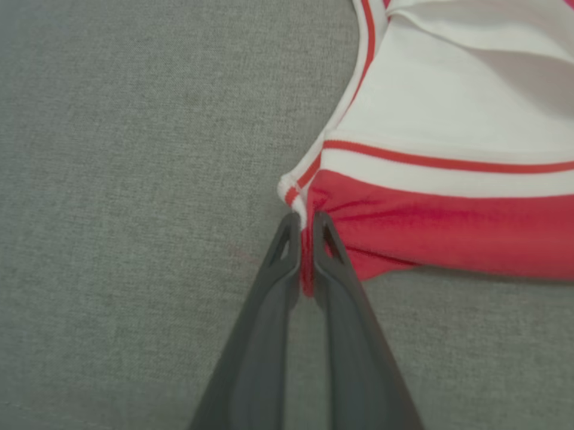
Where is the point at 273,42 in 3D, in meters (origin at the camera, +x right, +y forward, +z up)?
(-0.007, 0.146, 0.089)

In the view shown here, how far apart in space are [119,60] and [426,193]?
0.170 meters

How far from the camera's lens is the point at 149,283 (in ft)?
0.398

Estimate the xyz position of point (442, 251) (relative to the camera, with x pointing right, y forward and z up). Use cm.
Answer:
(5.9, 10.8, -1.4)

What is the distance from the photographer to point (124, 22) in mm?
166

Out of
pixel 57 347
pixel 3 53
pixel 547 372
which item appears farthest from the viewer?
pixel 3 53

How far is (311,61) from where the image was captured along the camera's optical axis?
5.52 inches

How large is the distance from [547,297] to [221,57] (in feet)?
0.589

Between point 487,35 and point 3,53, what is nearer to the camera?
point 487,35

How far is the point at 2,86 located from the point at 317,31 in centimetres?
18.3

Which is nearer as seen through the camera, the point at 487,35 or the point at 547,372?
the point at 547,372

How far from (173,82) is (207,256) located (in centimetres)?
9.1

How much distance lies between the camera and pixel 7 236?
0.132 m

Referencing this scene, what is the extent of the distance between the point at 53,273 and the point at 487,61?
21.9 cm

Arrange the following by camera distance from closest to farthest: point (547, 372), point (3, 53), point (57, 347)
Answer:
point (547, 372) < point (57, 347) < point (3, 53)

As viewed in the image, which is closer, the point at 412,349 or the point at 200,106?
the point at 412,349

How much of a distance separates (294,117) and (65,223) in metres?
0.113

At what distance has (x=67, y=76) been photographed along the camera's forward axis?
0.515ft

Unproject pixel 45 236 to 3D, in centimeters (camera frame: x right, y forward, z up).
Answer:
(-10.7, 13.0, -1.0)

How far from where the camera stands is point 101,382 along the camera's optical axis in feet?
0.384

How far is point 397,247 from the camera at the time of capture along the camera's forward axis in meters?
0.110

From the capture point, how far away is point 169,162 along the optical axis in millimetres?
133

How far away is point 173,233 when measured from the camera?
0.409 feet
